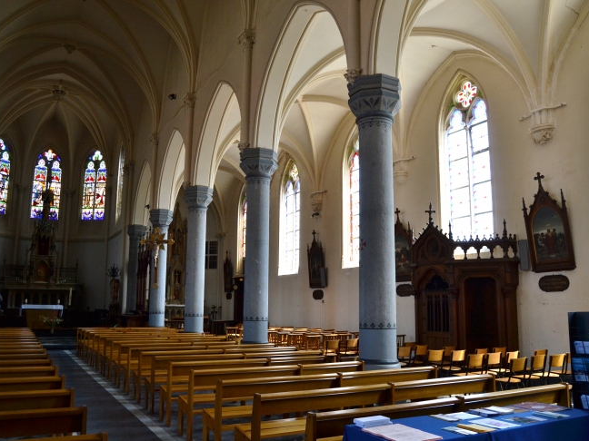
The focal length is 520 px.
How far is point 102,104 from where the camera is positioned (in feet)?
84.9

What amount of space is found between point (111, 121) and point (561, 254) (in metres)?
24.8

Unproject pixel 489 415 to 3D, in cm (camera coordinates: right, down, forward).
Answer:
(131, 131, 351)

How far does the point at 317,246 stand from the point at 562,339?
421 inches

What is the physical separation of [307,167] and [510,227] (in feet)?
32.6

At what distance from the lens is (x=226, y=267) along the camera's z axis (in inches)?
1140

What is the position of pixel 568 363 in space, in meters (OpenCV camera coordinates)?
(5.56, 2.91, 10.57)

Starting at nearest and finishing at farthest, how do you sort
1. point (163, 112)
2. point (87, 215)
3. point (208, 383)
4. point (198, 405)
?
point (208, 383), point (198, 405), point (163, 112), point (87, 215)

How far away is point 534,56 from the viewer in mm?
12399

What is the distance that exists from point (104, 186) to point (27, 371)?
29.0m

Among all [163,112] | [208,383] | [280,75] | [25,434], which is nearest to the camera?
[25,434]

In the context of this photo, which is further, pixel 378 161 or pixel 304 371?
pixel 378 161

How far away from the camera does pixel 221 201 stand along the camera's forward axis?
29.6 meters

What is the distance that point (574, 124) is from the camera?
11.7 m

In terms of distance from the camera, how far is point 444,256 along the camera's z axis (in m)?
13.6

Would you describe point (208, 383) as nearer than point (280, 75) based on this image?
Yes

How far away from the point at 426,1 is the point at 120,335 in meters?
9.37

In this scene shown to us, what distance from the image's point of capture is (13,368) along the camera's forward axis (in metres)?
5.20

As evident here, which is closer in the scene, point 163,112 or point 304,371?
point 304,371

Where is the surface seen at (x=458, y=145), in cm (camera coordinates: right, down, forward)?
(484, -221, 1538)

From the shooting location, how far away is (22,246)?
30750 millimetres

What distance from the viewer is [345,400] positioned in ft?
14.2

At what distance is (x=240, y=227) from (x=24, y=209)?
1355 cm
